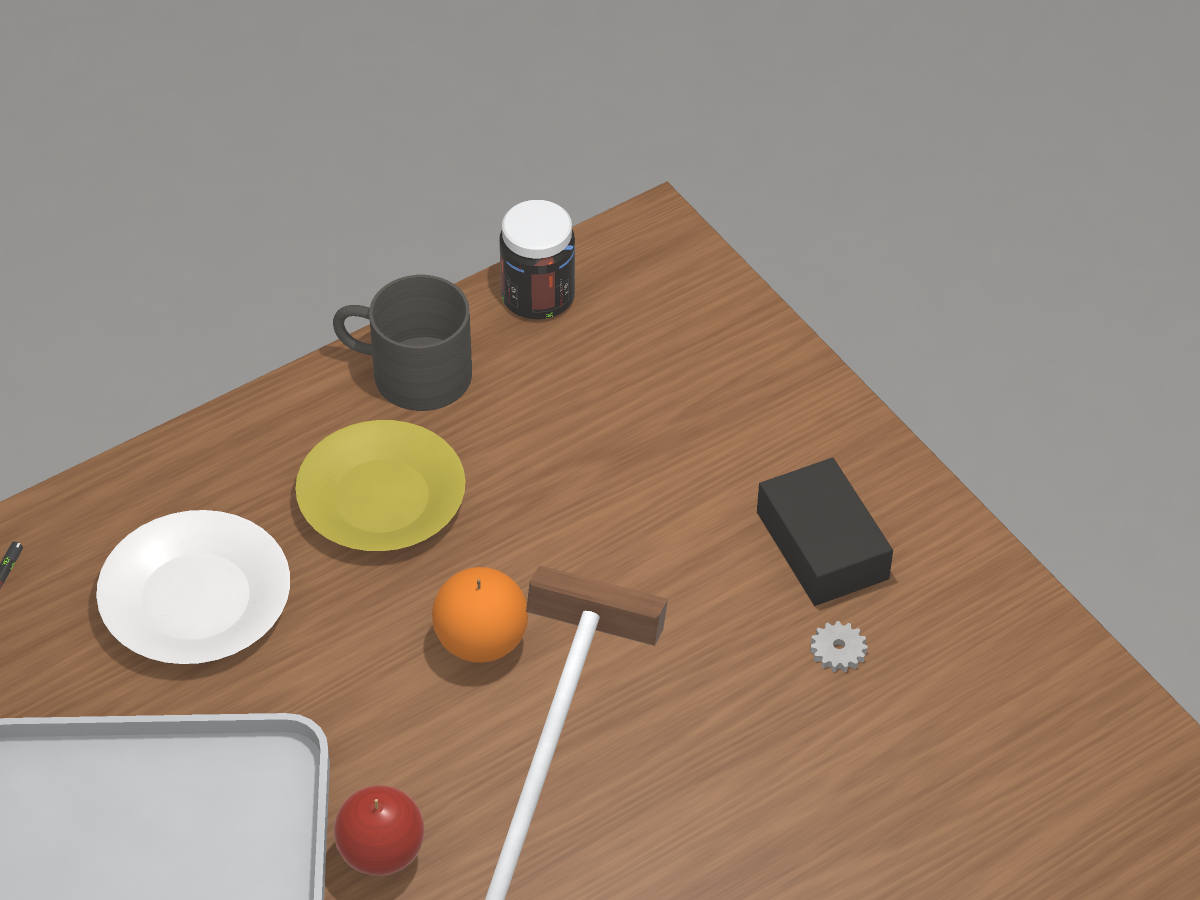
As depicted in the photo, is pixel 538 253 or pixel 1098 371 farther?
pixel 1098 371

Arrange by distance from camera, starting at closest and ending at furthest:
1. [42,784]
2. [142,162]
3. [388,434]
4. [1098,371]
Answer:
[42,784]
[388,434]
[1098,371]
[142,162]

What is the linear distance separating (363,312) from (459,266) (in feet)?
4.70

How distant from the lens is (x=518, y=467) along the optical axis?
2443mm

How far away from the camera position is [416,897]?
2169 mm

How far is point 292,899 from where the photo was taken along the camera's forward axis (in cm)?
216.4

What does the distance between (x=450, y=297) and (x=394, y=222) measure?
148.0cm

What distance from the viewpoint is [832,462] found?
2395 millimetres

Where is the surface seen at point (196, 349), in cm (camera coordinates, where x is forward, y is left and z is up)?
(378.8, 53.8, 13.4)

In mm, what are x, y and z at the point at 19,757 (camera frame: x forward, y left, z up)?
(2245, 458, -243)

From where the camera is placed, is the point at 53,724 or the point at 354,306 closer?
the point at 53,724

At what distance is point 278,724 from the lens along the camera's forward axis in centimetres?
225.4

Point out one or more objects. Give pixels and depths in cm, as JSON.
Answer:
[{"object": "jar", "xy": [537, 259], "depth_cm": 249.2}, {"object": "plate", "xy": [193, 587], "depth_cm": 235.3}]

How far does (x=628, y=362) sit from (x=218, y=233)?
152.5cm

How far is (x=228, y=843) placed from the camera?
2196mm

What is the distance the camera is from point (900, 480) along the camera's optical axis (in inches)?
95.91

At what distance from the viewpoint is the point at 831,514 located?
7.740ft

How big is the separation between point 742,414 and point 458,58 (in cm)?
179.1
